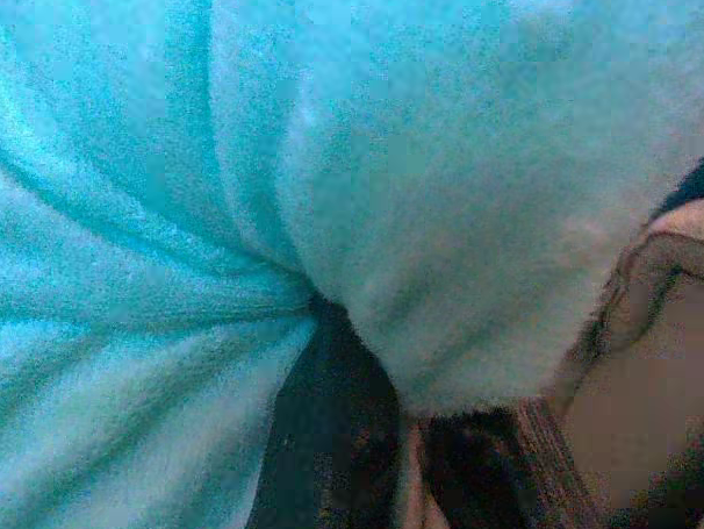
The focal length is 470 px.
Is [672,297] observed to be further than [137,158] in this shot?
Yes

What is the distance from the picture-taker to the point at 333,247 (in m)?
0.061

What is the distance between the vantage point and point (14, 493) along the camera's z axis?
6.9cm

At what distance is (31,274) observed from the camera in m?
0.072

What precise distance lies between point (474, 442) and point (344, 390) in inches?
0.76

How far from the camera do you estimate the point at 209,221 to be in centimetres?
7.2

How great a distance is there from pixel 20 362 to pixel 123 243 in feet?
0.075

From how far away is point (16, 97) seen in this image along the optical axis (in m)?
0.070

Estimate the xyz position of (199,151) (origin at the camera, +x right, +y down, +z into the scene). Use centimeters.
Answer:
(-2.1, -1.5, 6.4)

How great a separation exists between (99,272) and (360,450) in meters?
0.048

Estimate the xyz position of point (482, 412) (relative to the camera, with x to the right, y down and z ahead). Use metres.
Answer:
(0.018, 0.020, 0.063)

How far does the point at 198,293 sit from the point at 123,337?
15mm

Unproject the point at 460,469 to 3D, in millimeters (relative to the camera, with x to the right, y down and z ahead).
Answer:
(16, 30, 68)

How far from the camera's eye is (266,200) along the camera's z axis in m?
0.064

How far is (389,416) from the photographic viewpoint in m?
0.064

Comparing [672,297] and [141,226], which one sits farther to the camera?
[672,297]

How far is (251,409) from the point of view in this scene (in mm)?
80

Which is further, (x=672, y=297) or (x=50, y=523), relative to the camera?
(x=672, y=297)

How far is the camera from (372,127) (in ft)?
0.177

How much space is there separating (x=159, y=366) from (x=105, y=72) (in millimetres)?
44

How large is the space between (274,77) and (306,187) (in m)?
0.013
